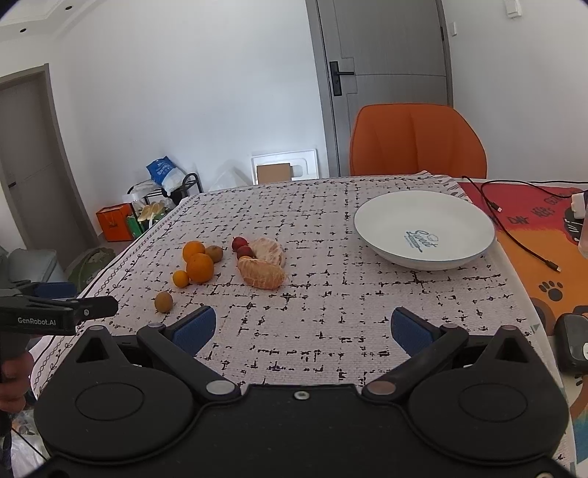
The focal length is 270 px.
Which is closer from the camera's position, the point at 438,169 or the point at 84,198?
the point at 438,169

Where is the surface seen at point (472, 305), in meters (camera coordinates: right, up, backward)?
(0.190, -0.069, -0.258)

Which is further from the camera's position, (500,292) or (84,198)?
(84,198)

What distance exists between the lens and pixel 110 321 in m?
0.314

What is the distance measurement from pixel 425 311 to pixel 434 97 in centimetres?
174.5

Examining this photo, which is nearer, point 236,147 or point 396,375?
point 396,375

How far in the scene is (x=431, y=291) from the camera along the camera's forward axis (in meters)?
0.290

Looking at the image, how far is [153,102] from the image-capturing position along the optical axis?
172.3 centimetres

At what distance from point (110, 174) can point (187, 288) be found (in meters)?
2.498

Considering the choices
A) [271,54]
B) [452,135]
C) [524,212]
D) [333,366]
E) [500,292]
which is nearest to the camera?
[333,366]

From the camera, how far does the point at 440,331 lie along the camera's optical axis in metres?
0.086

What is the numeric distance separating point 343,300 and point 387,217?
179 mm

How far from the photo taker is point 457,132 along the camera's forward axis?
2.489 feet

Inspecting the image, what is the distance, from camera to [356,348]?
0.246 m

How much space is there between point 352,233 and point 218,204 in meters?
0.351

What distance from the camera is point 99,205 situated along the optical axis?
2286mm

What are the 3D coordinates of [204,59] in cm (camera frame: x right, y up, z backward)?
(-68.4, 129.5, -152.4)

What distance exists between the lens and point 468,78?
1.143 metres

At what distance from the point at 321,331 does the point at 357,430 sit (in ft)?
0.771

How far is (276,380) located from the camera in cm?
22.7

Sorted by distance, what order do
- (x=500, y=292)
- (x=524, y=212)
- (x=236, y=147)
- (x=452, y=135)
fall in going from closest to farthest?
1. (x=500, y=292)
2. (x=524, y=212)
3. (x=452, y=135)
4. (x=236, y=147)

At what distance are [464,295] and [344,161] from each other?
1653 mm

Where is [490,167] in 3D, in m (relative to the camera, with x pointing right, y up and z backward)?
(0.971, 0.390, -1.129)
